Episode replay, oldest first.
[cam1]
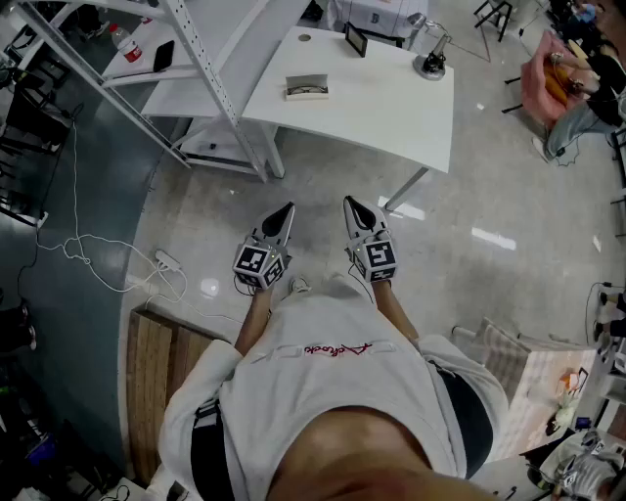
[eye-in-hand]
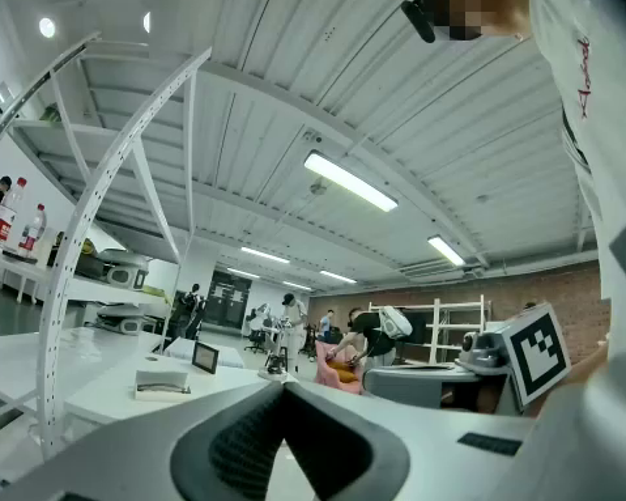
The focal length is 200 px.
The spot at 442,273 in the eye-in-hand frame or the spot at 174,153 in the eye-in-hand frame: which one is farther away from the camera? the spot at 442,273 in the eye-in-hand frame
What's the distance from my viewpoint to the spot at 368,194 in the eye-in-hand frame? around 2.15 m
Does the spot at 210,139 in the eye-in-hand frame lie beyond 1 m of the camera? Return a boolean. true
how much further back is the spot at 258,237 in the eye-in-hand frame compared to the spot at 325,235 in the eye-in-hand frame around 0.71 m
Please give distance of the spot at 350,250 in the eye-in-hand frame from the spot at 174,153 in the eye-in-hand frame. around 3.48 m
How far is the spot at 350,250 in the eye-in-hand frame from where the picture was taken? around 4.01 m
